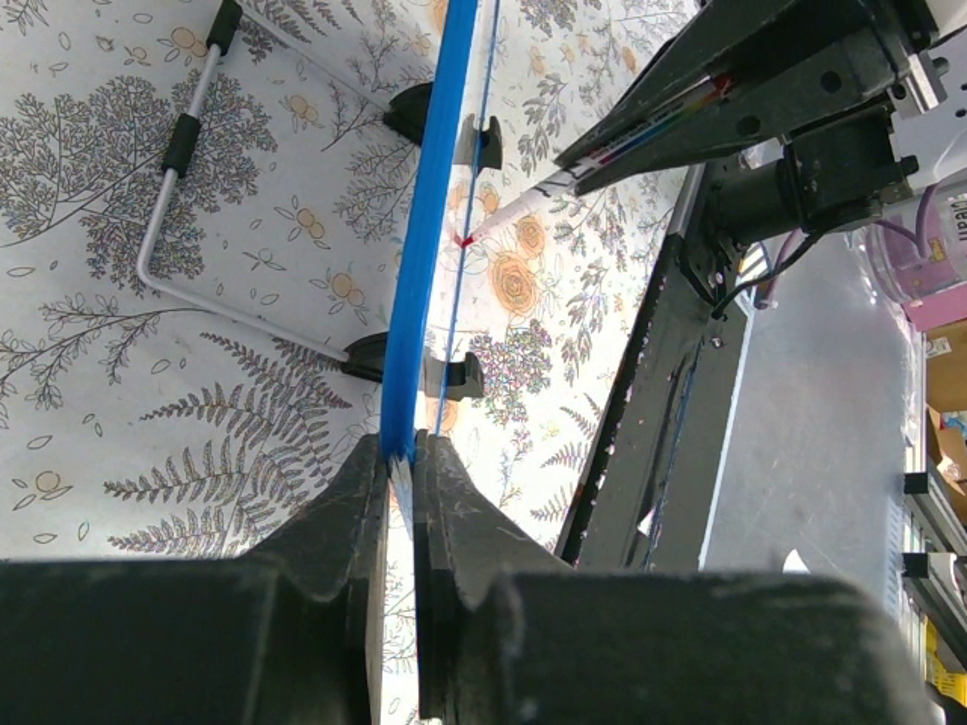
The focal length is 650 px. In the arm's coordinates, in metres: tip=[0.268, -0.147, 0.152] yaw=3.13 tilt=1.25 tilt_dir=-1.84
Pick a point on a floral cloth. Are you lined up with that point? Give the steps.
Floral cloth: pixel (30, 416)
Where the gripper would land if it went straight down: (196, 497)
Offset right in the image ≈ -0.063 m
Offset up in the image ≈ 0.023 m
Image right, in the arm's axes = (cos(yaw), sin(yaw)) = (cos(3.13), sin(3.13)) = (-1.000, 0.012)
Image up, in the arm's axes = (-sin(yaw), cos(yaw)) = (-0.012, -1.000)
Move = offset right × image right + offset up × image up = -0.063 × (-1.000, 0.012) + 0.023 × (-0.012, -1.000) = (0.063, -0.024) m
New position = tip + move = (0.268, -0.147) + (0.063, -0.024) = (0.331, -0.171) m
Length of the move = √(0.063² + (-0.024)²) = 0.067 m
Lined up (within 0.02 m)? 0.067 ≥ 0.02, so no
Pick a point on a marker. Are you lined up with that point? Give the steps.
Marker: pixel (559, 182)
Where the gripper would land if it went straight down: (196, 497)
Offset right in the image ≈ 0.116 m
Offset up in the image ≈ 0.139 m
Image right, in the arm's axes = (cos(yaw), sin(yaw)) = (cos(3.13), sin(3.13)) = (-1.000, 0.012)
Image up, in the arm's axes = (-sin(yaw), cos(yaw)) = (-0.012, -1.000)
Move = offset right × image right + offset up × image up = 0.116 × (-1.000, 0.012) + 0.139 × (-0.012, -1.000) = (-0.118, -0.138) m
New position = tip + move = (0.268, -0.147) + (-0.118, -0.138) = (0.150, -0.285) m
Length of the move = √((-0.118)² + (-0.138)²) = 0.182 m
Lined up (within 0.02 m)? 0.182 ≥ 0.02, so no
